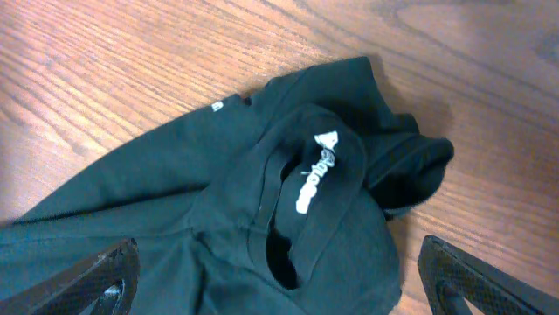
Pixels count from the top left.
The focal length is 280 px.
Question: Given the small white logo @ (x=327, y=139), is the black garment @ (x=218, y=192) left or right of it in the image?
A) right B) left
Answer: B

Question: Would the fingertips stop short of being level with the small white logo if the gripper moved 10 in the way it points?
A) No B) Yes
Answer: A

